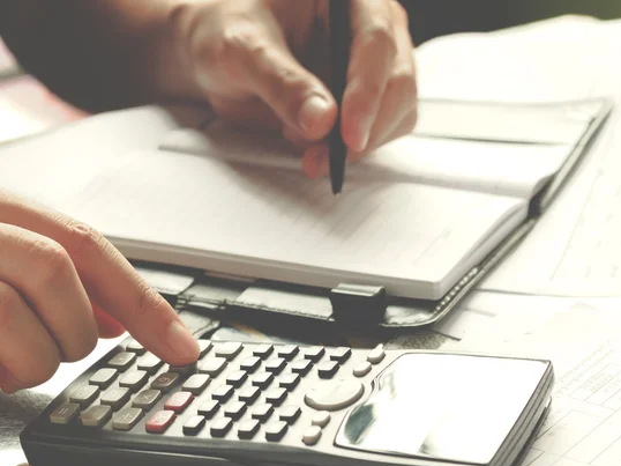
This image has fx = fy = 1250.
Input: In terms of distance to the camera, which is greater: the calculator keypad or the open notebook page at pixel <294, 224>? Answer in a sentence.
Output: The open notebook page lies farther out.
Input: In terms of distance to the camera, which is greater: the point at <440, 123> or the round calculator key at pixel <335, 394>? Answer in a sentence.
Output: The point at <440, 123> lies farther out.
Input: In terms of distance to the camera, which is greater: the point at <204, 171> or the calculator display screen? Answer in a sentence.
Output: The point at <204, 171> lies farther out.
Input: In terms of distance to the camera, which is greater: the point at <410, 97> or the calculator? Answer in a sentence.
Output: The point at <410, 97> lies farther out.
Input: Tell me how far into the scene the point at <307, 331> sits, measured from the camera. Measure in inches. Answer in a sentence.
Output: The camera is 17.1 inches from the point at <307, 331>.
